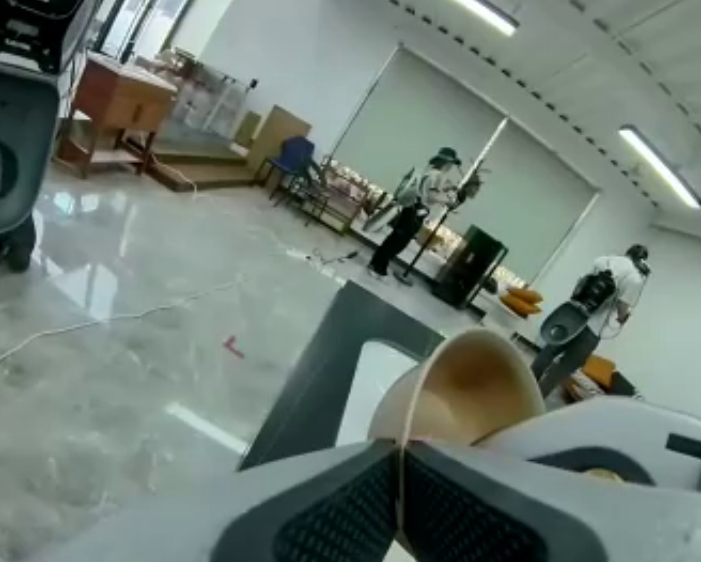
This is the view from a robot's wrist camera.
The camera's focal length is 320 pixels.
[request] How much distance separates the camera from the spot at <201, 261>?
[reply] 1.93 metres.
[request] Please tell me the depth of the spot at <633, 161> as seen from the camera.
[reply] 2.97 metres.
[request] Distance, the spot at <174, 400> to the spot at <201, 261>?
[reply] 1.05 metres.
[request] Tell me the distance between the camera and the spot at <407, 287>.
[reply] 3.64 metres.
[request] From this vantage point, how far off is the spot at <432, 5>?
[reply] 2.96 metres.
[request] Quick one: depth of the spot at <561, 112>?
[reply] 3.33 metres.
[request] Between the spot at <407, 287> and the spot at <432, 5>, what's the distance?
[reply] 3.34 metres.
